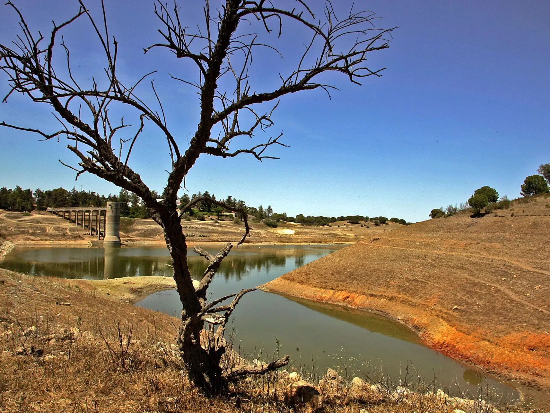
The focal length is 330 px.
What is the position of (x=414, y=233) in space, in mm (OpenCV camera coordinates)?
(13431, 2603, 31470)

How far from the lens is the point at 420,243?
90.9ft

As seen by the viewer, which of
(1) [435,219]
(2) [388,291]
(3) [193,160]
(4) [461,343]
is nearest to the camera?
(3) [193,160]

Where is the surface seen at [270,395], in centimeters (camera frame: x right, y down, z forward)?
(-8, 282, 485)

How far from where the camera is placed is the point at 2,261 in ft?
98.2

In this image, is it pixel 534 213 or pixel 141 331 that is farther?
pixel 534 213

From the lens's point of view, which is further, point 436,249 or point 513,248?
point 436,249

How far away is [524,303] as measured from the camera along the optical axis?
564 inches

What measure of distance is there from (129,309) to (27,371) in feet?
33.2

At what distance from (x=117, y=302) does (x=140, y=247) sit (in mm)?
40244

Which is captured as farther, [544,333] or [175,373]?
[544,333]

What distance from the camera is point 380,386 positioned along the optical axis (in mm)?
6969

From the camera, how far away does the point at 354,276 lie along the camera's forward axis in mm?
22856

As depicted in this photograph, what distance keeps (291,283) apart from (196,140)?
22161 mm

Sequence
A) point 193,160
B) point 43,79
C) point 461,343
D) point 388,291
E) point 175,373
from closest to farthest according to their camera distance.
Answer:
point 43,79 < point 193,160 < point 175,373 < point 461,343 < point 388,291

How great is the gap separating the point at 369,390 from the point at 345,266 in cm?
1927

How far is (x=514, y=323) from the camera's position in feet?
43.0

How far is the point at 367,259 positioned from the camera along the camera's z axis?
25.3m

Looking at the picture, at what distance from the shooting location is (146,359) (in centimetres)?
548

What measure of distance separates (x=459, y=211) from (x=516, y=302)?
23164 millimetres

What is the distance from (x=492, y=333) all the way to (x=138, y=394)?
45.5 feet

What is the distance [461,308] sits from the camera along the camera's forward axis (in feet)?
50.6

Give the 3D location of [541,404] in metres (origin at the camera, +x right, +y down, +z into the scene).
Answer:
(7.37, 5.47, 9.12)
